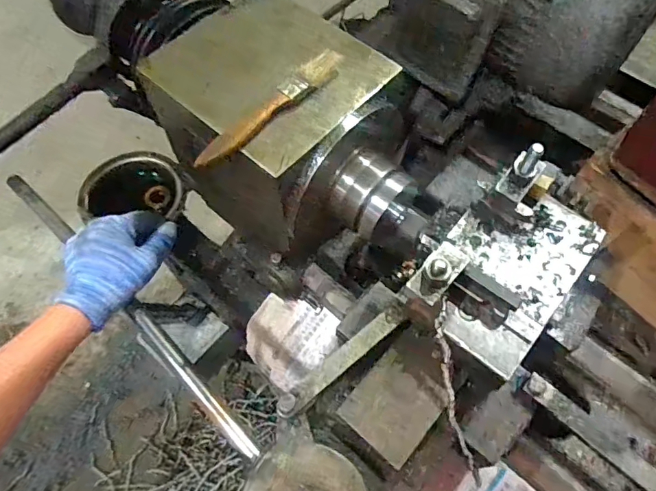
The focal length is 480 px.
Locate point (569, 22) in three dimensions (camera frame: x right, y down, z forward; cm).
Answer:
(26.5, -24.5, 50.9)

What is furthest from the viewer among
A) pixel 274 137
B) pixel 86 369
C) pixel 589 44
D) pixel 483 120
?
pixel 86 369

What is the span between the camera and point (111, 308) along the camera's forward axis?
0.450 metres

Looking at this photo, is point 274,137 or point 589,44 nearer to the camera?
point 274,137

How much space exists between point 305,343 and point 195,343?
0.571ft

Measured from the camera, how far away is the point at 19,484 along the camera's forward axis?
1196 mm

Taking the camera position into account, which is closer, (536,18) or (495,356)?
(495,356)

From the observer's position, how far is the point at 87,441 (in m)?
1.241

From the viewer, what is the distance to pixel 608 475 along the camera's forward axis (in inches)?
17.42

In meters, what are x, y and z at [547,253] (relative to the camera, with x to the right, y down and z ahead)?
(0.200, 0.007, 0.436)

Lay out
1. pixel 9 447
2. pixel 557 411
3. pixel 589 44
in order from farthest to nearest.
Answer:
1. pixel 9 447
2. pixel 589 44
3. pixel 557 411

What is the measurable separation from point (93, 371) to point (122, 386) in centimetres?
11.1

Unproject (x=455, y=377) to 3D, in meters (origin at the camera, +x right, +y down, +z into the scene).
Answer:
(0.114, 0.116, 0.430)

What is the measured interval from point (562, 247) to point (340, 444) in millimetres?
265

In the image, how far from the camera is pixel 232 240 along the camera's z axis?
666mm

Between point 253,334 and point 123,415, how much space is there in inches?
32.35

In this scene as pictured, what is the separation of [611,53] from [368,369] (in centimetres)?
43.4

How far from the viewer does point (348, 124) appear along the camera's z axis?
383 millimetres

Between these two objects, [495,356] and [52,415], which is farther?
[52,415]

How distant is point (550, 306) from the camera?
416 millimetres

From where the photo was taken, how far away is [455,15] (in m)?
0.525

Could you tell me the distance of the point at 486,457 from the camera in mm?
419

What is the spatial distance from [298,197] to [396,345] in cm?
16.1
